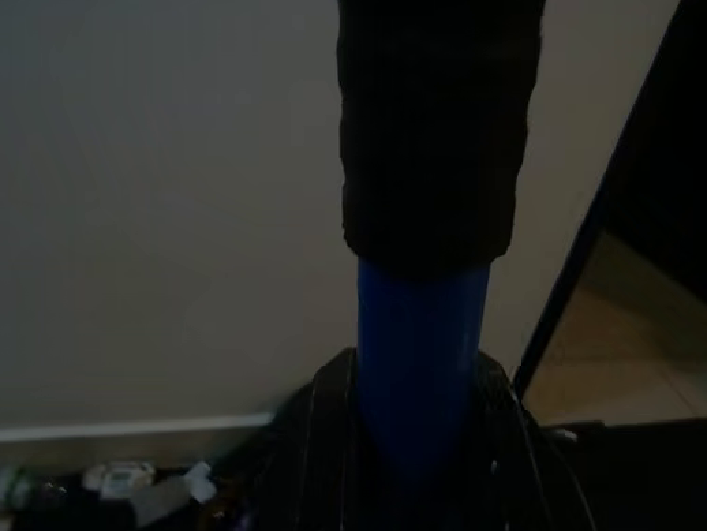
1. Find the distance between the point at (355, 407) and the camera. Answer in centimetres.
7.9 centimetres
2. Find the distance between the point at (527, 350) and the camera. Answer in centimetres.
89.5 centimetres
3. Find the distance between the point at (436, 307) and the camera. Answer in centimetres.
6.7 centimetres
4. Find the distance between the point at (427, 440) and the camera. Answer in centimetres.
7.6 centimetres
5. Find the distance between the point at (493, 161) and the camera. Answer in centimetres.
6.1 centimetres
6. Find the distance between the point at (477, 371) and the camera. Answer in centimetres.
8.1 centimetres
